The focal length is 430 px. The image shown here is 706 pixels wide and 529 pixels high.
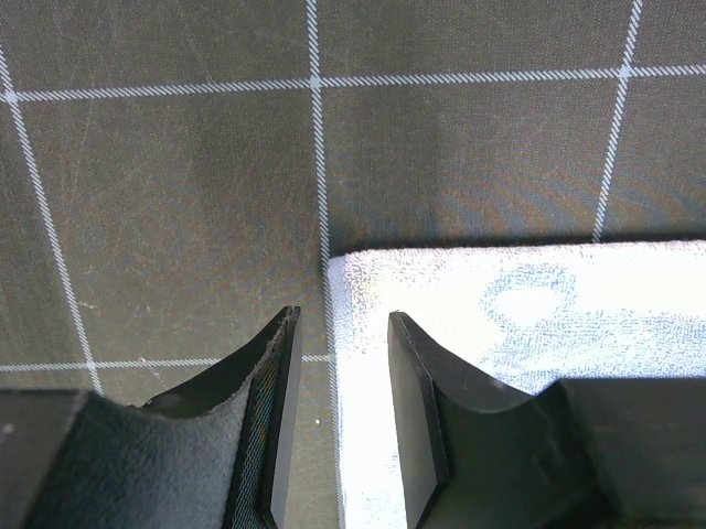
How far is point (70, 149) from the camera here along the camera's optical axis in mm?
153

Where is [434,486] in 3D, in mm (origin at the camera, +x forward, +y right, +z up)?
(71, 13, -36)

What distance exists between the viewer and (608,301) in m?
0.172

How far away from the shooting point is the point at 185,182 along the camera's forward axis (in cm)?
15.7

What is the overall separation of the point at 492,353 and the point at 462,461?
128mm

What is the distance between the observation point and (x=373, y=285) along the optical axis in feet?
0.556

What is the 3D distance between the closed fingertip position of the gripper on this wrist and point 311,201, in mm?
45

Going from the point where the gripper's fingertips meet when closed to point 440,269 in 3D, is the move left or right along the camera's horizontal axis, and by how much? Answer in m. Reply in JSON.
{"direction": "right", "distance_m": 0.037}

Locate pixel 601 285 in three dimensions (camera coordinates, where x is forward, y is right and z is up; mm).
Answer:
(170, 98, -8)

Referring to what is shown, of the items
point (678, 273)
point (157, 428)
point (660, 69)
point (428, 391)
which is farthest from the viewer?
point (678, 273)

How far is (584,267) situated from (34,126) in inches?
8.19

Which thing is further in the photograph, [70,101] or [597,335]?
[597,335]

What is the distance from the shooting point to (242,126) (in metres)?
0.150

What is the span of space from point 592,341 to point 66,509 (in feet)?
0.619

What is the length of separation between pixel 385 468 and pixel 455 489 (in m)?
0.149

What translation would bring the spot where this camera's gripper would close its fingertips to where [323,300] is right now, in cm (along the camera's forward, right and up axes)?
(2.5, -0.9, 0.5)

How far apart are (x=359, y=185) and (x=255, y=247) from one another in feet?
0.152

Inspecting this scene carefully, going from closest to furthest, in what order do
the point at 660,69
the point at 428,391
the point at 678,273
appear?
1. the point at 428,391
2. the point at 660,69
3. the point at 678,273

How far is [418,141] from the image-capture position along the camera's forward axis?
0.499 ft

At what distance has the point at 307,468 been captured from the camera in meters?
0.207

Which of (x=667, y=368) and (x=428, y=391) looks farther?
(x=667, y=368)

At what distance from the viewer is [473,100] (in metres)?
0.147

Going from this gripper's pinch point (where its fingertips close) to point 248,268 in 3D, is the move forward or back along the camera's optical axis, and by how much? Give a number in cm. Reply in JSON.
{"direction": "forward", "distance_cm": 2.0}

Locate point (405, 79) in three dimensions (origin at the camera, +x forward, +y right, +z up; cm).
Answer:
(14.5, 1.7, 6.3)

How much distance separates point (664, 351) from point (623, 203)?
68 mm

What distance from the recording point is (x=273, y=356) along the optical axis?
0.330 feet

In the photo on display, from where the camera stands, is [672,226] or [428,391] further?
[672,226]
